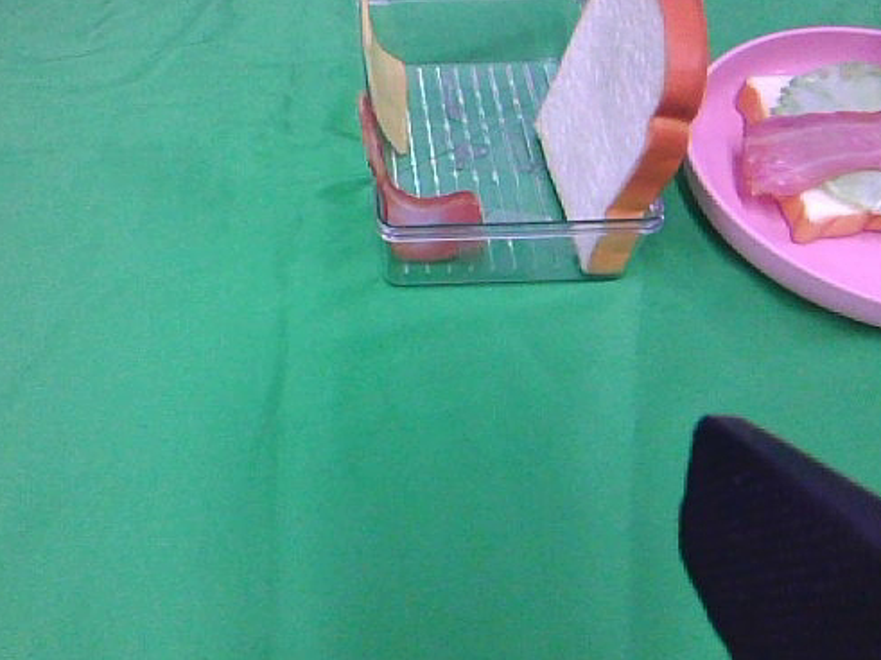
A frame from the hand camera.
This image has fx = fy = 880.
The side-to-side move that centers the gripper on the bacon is 10 inches right.
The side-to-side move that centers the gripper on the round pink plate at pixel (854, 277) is 10 inches right.
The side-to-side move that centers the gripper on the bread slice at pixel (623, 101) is 5 inches right.
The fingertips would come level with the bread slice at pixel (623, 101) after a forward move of 12 inches.
